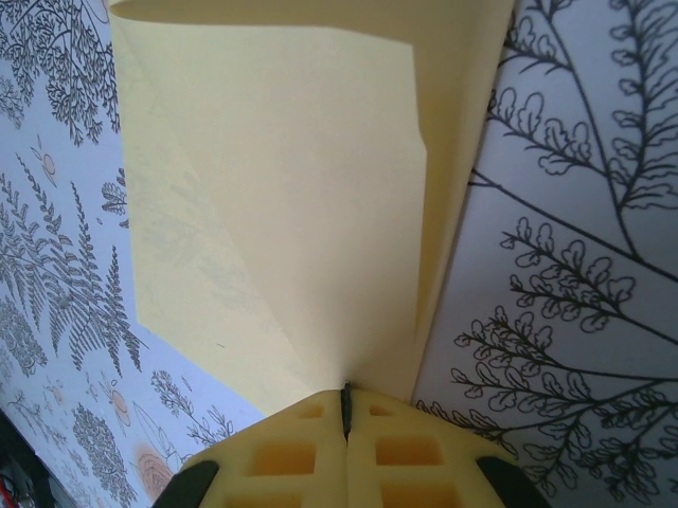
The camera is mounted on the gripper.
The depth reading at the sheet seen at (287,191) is 84 mm.
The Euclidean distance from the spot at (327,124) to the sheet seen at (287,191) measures 17 mm.
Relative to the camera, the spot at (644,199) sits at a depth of 52 mm.
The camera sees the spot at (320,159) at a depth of 76 mm.
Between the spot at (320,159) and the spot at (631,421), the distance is 65 mm.
